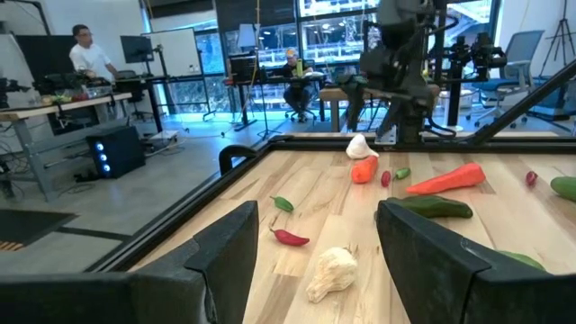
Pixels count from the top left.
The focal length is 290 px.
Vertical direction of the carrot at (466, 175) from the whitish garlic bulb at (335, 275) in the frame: up
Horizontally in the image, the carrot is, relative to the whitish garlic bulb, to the right.
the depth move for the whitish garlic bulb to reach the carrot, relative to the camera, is farther
